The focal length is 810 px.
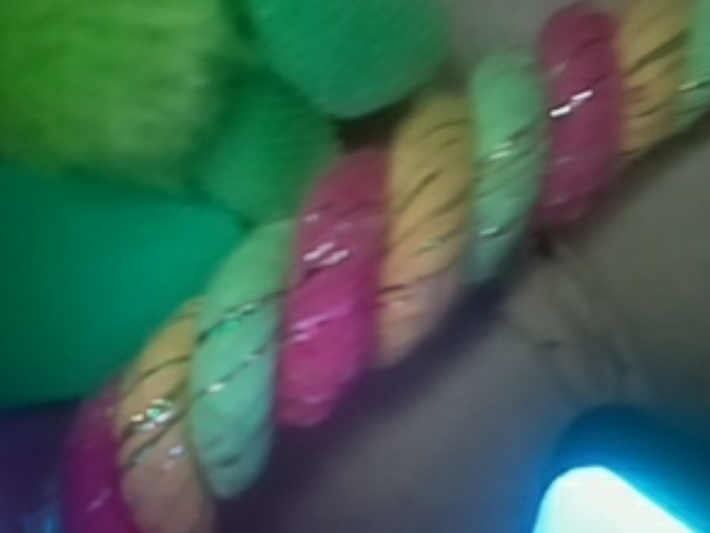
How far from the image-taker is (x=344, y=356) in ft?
0.296

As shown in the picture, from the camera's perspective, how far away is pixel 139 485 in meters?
0.089

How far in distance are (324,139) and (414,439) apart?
47 mm

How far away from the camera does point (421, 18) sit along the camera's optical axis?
90 mm

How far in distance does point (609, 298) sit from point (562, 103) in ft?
0.122

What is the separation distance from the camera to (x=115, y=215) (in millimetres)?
93

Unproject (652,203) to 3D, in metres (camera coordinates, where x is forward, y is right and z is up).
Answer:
(0.122, 0.043, 0.009)

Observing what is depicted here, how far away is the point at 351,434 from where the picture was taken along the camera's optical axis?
11.5cm

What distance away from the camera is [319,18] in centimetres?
8.3

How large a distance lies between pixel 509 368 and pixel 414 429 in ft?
0.052

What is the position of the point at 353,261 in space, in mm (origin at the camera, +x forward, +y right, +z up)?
(89, 0, 0)

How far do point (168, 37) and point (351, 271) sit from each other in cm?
3.2

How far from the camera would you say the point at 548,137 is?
0.315 ft

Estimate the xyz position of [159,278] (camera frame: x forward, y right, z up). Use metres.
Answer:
(0.095, -0.023, -0.002)

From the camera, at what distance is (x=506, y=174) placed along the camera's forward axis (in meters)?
0.093

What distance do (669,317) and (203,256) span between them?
0.070 m

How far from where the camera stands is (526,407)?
120 mm
